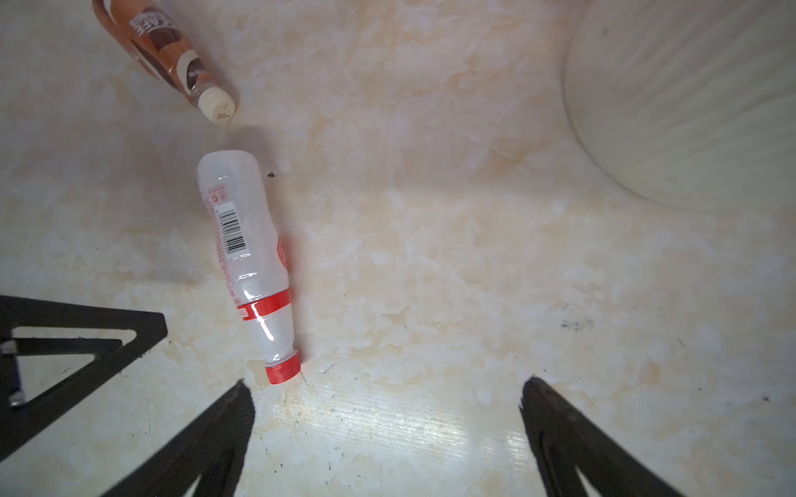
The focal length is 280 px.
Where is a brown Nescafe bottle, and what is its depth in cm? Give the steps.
Position in the image: (137, 23)
Edge pixels: (148, 71), (184, 36)
Size in the image = sqrt((184 - 148)^2 + (71 - 36)^2) = 50 px
True size: about 5.3 cm
Depth = focal length * true size / size in the image = 280 * 5.3 / 50 = 29.7 cm
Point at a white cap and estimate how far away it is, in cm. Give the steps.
Position in the image: (217, 106)
Edge pixels: (205, 116), (227, 94)
Size in the image = sqrt((227 - 205)^2 + (116 - 94)^2) = 31 px
True size: about 3.2 cm
Depth = focal length * true size / size in the image = 280 * 3.2 / 31 = 28.9 cm
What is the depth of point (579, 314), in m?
0.244
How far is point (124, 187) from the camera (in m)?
0.338
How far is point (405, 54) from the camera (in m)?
0.292
